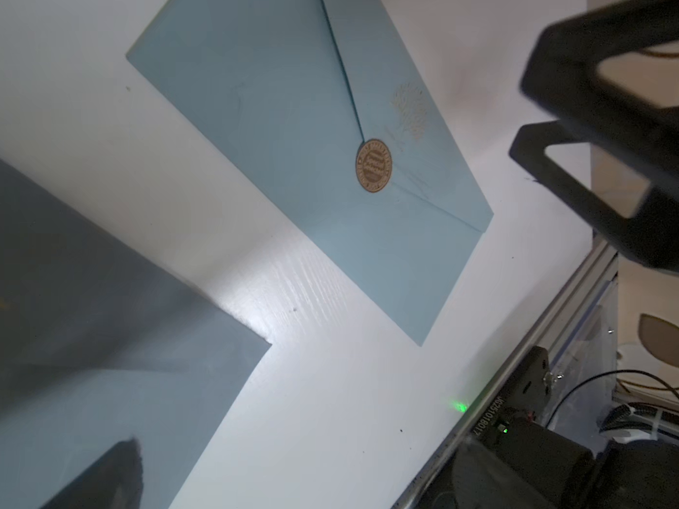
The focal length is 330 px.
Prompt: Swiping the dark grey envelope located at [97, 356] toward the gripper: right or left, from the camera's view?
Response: right

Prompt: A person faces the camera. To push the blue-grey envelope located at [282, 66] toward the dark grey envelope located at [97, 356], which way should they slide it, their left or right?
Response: right

